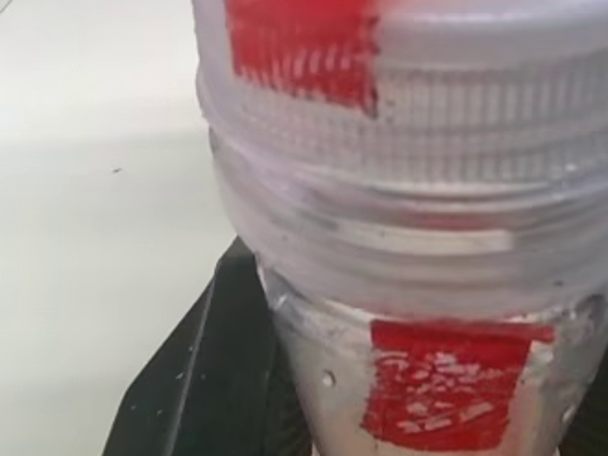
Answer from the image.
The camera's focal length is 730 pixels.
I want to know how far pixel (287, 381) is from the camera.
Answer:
66 mm
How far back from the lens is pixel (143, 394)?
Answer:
64 mm
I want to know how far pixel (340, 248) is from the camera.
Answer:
55 mm
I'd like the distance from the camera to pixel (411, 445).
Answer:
63 mm
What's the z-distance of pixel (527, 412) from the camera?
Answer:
61 mm
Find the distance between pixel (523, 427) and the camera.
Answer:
63 mm
